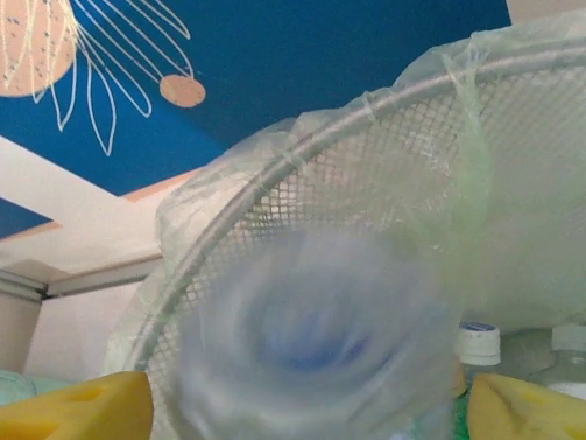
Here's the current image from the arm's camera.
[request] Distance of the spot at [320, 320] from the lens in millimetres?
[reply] 221
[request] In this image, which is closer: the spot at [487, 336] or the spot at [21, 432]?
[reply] spot at [21, 432]
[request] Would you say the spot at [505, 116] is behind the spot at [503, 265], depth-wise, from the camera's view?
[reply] no
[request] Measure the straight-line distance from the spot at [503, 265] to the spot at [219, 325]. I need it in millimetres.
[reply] 141
